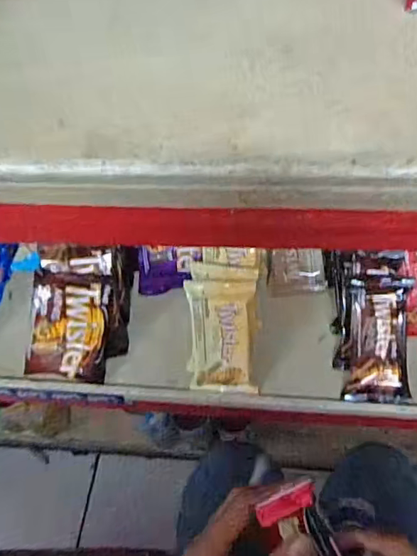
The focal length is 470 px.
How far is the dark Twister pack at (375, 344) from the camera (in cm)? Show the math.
Edge pixels: (380, 287), (376, 402)
Physical size ≈ 13.0 cm
Size in pixels = √((380 − 376)² + (402 − 287)²) = 115 px
Depth = focal length × physical size / size in pixels = 470 × 13.0 / 115 = 53.1 cm
